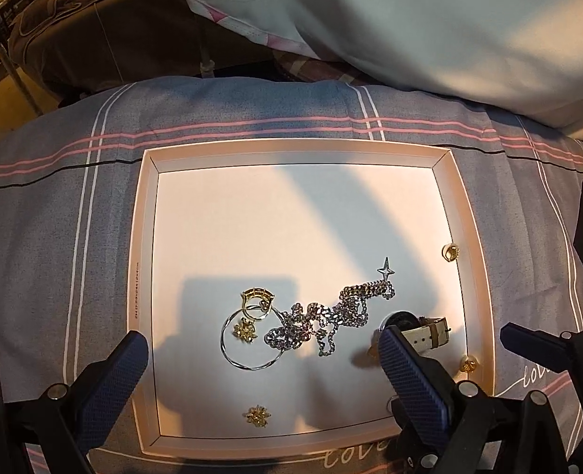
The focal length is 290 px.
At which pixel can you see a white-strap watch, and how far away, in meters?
(428, 331), 0.170 meters

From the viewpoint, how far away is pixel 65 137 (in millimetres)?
252

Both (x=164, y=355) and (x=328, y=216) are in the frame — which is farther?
(x=328, y=216)

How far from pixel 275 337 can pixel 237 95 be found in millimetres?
250

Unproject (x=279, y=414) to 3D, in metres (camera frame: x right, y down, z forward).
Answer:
(-0.006, 0.136, 0.193)

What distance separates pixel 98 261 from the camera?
0.218 metres

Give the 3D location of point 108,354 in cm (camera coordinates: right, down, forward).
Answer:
(-15.2, 9.8, 19.2)

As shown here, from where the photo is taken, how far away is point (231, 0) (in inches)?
10.26

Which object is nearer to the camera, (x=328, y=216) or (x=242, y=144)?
(x=242, y=144)

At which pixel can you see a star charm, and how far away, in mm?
(385,269), 242 mm

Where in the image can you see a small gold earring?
[451,252]

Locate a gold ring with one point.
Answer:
(257, 294)

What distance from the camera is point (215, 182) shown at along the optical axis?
0.820 feet

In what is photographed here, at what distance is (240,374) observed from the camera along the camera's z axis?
0.200 meters

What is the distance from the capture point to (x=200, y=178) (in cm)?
25.0

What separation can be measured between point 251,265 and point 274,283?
23mm

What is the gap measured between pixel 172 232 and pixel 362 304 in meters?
0.171

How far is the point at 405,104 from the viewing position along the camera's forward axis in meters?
0.307

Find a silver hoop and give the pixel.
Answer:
[249, 348]

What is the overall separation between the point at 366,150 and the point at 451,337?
0.191 meters

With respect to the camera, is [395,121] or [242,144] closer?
[242,144]

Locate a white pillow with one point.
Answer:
[428,2]

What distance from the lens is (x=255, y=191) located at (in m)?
0.251
